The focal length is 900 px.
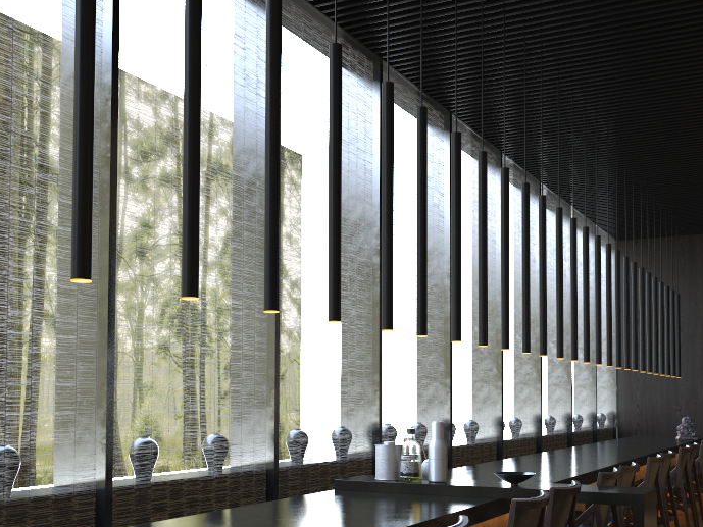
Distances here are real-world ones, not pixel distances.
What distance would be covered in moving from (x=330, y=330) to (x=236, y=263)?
0.94 m

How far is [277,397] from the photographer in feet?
18.7

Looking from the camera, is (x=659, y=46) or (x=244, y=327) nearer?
(x=244, y=327)

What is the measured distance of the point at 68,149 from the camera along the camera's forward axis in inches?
173

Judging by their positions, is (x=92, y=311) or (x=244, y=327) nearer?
(x=92, y=311)

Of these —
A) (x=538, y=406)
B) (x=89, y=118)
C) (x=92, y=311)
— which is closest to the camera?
(x=89, y=118)

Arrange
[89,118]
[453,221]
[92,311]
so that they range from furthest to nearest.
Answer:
[453,221]
[92,311]
[89,118]

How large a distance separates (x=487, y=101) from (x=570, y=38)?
1.55m

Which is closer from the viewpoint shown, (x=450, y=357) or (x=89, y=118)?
(x=89, y=118)

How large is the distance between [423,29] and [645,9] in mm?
1556

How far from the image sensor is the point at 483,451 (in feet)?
30.2

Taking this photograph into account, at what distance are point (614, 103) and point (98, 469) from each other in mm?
5961

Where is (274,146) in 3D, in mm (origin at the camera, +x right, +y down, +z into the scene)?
(-303, -461, 3666)

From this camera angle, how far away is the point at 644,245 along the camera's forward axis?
592 inches

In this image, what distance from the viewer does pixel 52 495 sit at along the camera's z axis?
408 cm

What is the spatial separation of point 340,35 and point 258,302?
2.32 m

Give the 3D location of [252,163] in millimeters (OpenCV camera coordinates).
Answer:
(-641, -642, 5987)

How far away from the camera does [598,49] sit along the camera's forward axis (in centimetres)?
714

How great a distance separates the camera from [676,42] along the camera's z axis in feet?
22.9

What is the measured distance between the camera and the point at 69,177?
4.65 m

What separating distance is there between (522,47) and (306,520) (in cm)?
451

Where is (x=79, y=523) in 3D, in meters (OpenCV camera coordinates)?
(-1.30, 1.23, 4.22)

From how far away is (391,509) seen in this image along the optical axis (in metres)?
4.28
